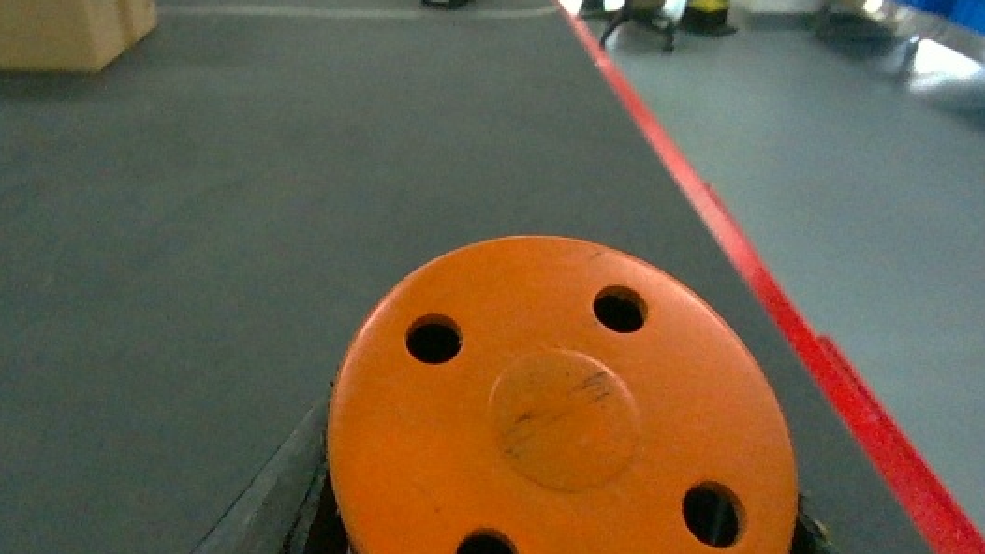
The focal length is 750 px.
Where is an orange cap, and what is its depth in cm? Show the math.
Location: (562, 450)
Edge pixels: (330, 453), (793, 453)
Size in pixels = 793 − 330 = 463 px
Physical size ≈ 4.4 cm
Depth = focal length × physical size ÷ size in pixels = 750 × 4.4 ÷ 463 = 7.1 cm
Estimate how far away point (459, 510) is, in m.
0.067
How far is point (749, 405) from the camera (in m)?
0.073
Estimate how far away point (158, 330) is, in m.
0.587
